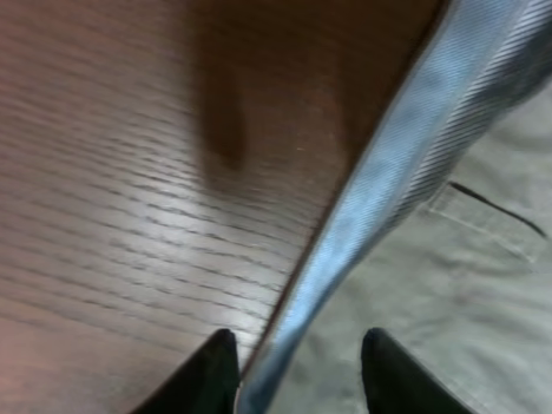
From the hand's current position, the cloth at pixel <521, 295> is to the right.
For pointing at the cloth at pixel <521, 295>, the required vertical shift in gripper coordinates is down.
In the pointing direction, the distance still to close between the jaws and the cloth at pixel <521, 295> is 59 mm.
